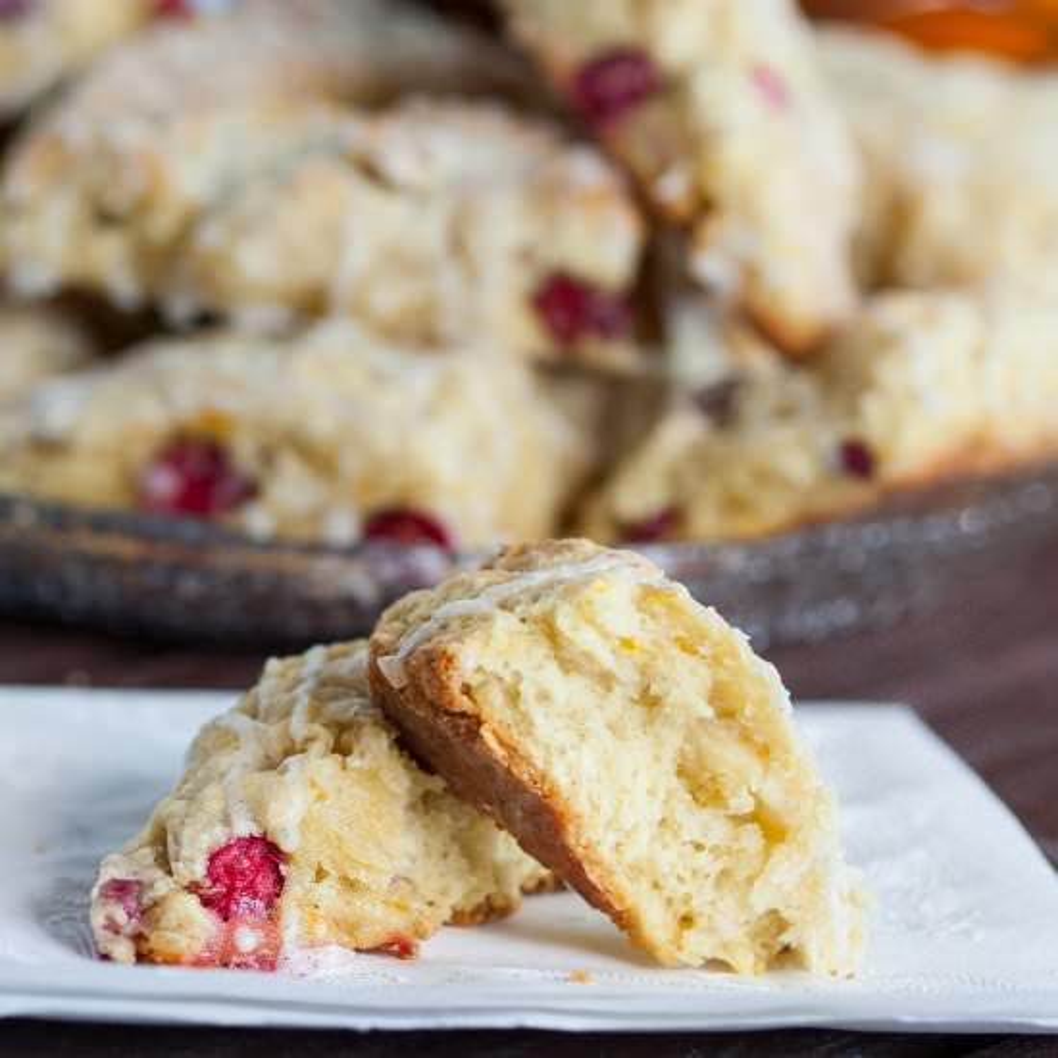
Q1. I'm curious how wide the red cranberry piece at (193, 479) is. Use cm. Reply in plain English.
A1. The breadth of the red cranberry piece at (193, 479) is about 1.4cm.

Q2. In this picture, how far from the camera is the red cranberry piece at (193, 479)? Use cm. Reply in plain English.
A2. From where the picture was taken, the red cranberry piece at (193, 479) is about 50.7cm away.

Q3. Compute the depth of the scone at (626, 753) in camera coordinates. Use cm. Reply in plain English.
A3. The photo places the scone at (626, 753) at a depth of 33.2cm.

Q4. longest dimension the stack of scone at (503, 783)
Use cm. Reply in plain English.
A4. In real life, the stack of scone at (503, 783) is about 8.2cm long.

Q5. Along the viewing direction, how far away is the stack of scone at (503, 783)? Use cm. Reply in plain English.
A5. Relative to the camera, the stack of scone at (503, 783) sits at a depth of 32.9cm.

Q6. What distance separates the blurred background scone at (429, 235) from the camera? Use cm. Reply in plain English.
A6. Seen from the camera, the blurred background scone at (429, 235) lies at a depth of 53.5cm.

